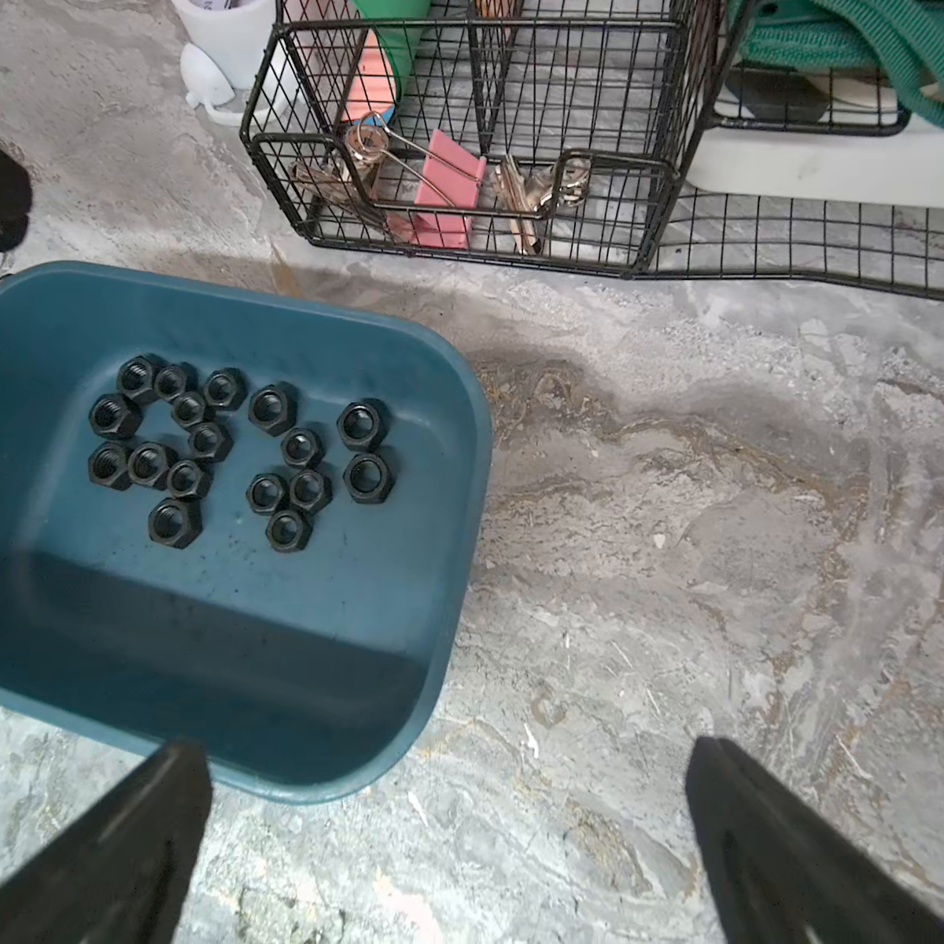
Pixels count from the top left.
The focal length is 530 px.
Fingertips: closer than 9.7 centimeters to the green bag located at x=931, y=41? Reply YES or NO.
NO.

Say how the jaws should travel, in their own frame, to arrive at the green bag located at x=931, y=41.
Right: 14.6 centimeters, then up: 12.4 centimeters, then forward: 13.9 centimeters.

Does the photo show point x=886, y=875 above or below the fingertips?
Below.

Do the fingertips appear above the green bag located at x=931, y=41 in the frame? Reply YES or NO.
NO.

